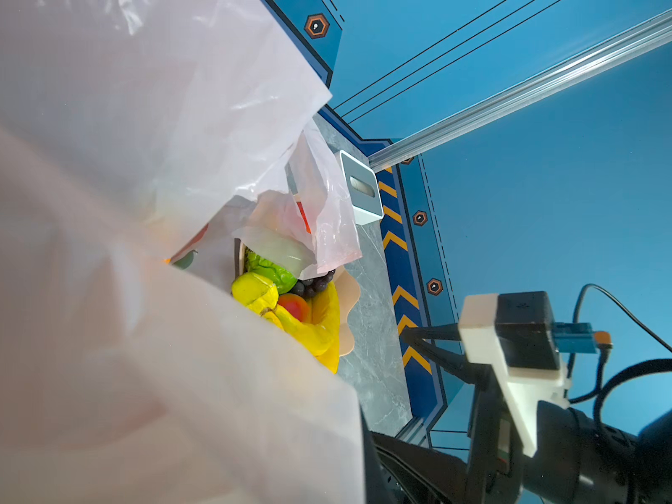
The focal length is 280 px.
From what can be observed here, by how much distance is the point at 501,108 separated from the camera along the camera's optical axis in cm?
73.4

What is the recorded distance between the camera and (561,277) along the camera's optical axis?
645mm

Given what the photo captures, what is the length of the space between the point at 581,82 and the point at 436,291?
1.955 feet

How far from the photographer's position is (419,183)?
864 millimetres

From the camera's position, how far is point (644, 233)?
1.889 feet

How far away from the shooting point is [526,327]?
143mm

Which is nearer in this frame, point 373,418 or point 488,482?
point 488,482

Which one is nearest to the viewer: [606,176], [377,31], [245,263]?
[245,263]

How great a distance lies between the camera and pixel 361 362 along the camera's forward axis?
0.582 metres

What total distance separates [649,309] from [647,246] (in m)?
0.121

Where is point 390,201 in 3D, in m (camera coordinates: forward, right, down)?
(0.909, 0.178, -0.153)

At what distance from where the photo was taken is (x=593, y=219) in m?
0.625

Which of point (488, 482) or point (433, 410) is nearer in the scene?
point (488, 482)

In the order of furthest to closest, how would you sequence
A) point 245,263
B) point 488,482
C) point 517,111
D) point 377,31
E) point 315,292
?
1. point 517,111
2. point 377,31
3. point 315,292
4. point 245,263
5. point 488,482

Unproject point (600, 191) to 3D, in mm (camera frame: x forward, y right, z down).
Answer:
(622, 603, -129)

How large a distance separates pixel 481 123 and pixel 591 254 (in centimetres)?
41.2

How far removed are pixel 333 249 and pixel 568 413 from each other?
0.209 meters

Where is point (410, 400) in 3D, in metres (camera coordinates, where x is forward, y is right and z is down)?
(0.790, 0.211, 0.387)

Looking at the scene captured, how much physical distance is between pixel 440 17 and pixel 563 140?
1.376 feet

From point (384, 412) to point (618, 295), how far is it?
55.3 centimetres

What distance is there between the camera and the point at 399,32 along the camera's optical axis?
54.3cm

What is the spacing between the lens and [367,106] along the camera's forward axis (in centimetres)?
71.7

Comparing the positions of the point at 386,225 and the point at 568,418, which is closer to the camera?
the point at 568,418
